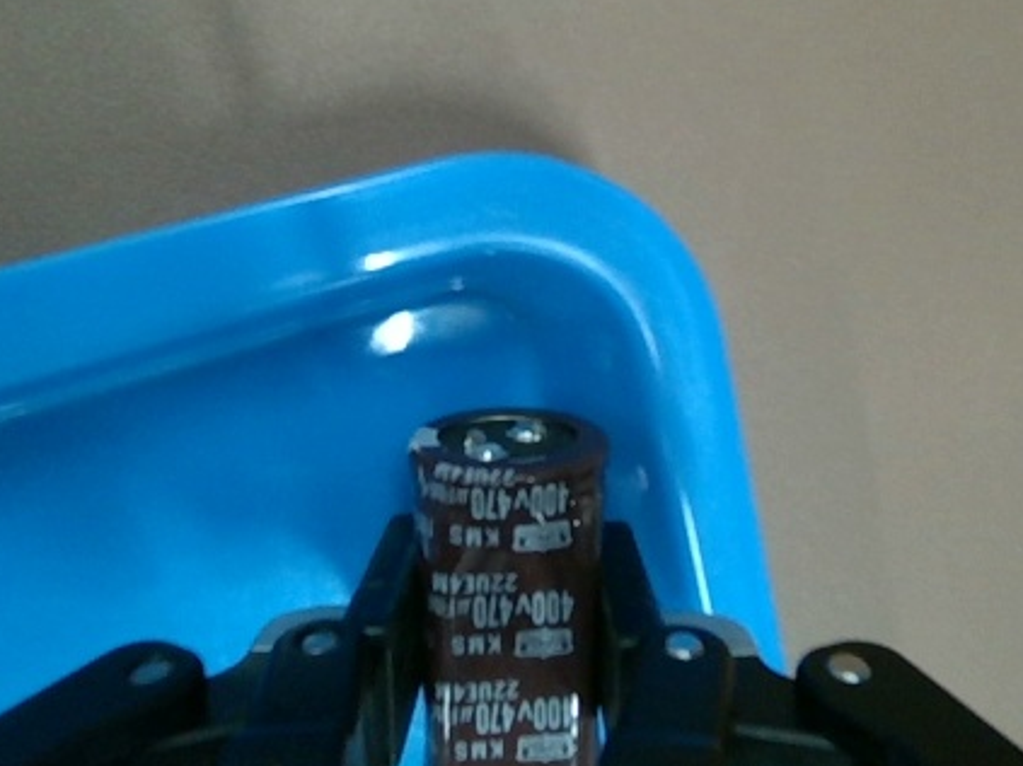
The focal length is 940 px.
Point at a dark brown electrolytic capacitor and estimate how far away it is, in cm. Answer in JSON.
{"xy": [506, 508], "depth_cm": 12.6}
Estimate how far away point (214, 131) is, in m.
0.144
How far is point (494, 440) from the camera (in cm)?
13.8
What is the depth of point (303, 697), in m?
0.104
